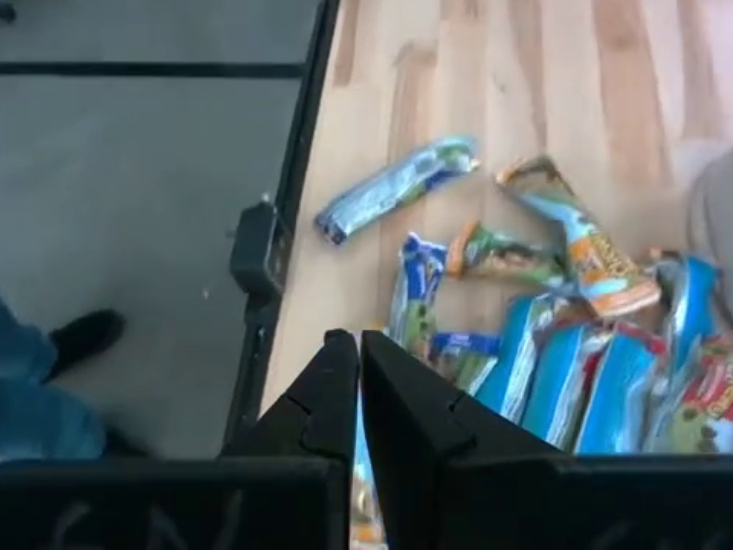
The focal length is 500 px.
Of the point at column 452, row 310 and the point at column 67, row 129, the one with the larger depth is the point at column 67, row 129.
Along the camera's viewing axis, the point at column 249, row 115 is 148.9 cm out.
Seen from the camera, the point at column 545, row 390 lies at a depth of 30.1 cm.
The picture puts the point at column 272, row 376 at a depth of 33.0 cm.
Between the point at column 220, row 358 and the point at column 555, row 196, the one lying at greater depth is the point at column 220, row 358.
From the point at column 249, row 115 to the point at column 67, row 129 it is 60.2 cm.
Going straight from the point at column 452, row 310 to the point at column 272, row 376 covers 12.9 cm.
